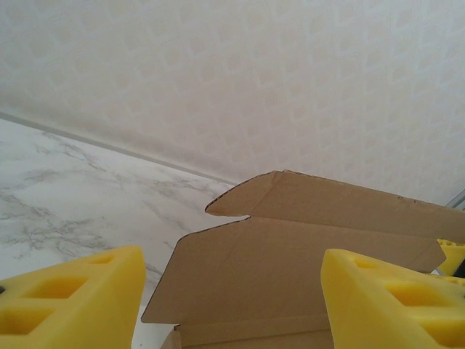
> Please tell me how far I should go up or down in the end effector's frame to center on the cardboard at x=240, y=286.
down 15.2 cm
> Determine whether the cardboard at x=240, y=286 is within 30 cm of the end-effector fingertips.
yes
